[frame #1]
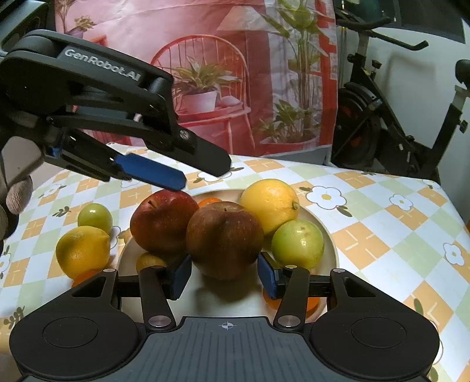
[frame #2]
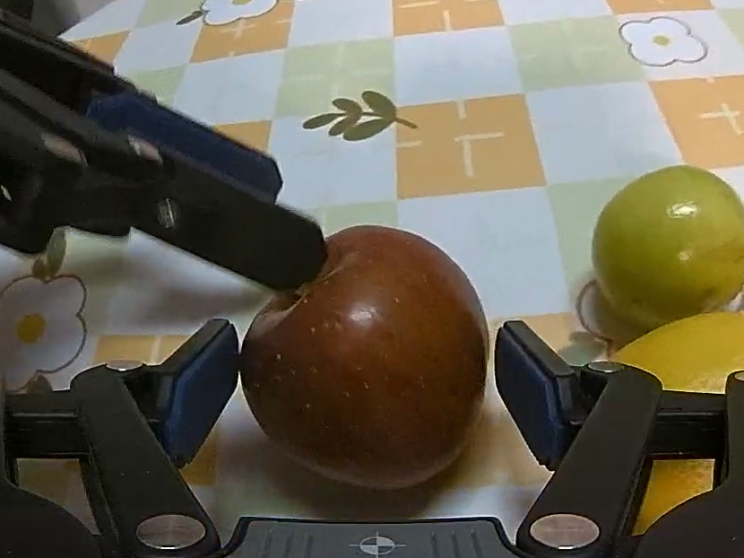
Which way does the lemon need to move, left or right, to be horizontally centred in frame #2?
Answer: left
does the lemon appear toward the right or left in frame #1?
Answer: left
